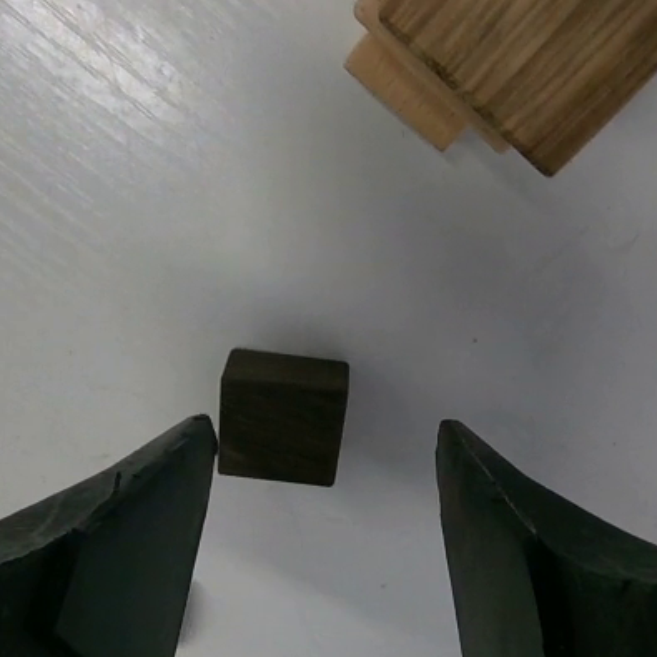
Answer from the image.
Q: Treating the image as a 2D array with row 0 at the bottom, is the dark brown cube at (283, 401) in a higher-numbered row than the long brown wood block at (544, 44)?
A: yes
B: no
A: B: no
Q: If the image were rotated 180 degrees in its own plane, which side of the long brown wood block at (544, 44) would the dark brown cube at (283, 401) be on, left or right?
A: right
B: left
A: A: right
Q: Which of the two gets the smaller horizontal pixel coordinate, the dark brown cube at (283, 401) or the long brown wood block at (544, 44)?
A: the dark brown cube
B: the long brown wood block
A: A: the dark brown cube
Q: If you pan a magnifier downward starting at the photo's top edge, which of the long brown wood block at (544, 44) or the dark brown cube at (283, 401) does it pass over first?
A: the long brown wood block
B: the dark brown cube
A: A: the long brown wood block
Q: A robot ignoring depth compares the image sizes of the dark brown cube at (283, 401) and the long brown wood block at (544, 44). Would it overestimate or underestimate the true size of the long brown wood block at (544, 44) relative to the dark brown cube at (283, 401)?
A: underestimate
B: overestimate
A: B: overestimate
